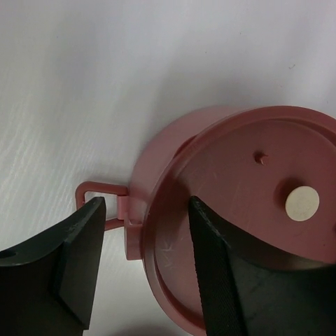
Question: How distant is the side handle at x=101, y=187 from the gripper fingertips? Measure in cm. Just the number.
Answer: 5.9

